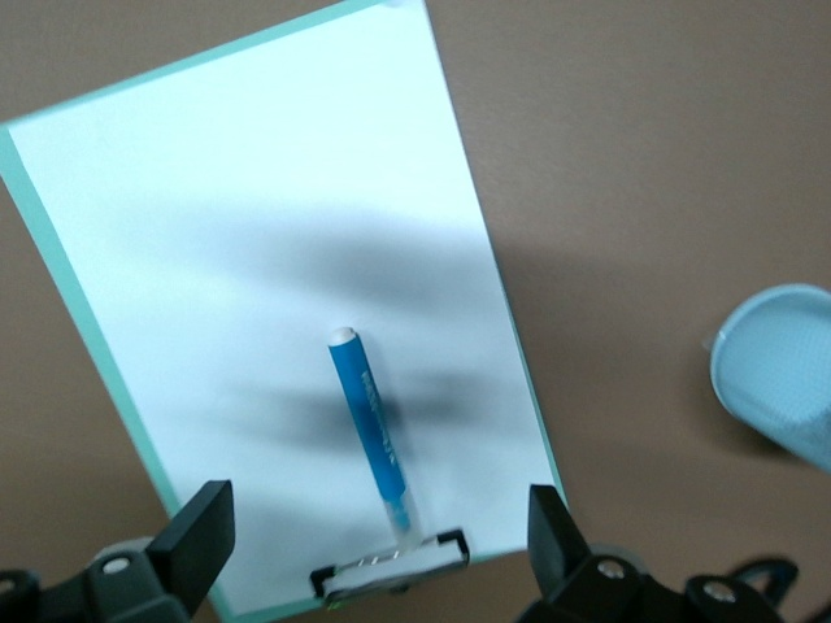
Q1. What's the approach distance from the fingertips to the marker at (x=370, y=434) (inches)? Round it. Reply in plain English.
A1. Looking down the gripper's axis, the fingertips are behind the marker at (x=370, y=434) by 4 inches.

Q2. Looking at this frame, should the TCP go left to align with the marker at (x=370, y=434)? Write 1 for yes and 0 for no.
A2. 1

